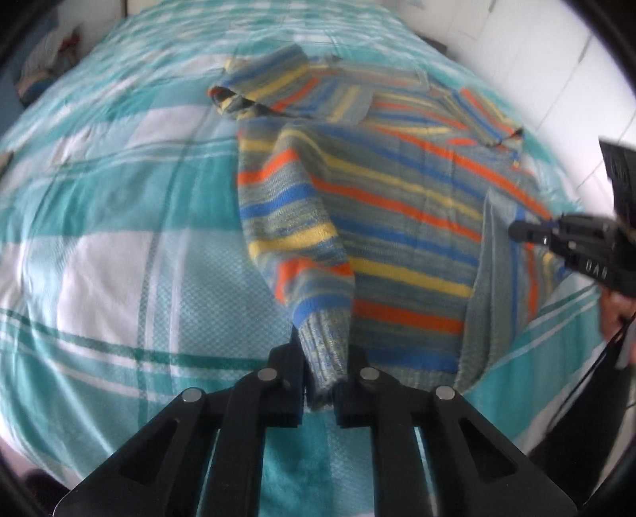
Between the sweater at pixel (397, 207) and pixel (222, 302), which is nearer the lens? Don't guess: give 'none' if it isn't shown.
pixel (222, 302)
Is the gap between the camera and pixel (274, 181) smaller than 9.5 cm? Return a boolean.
false
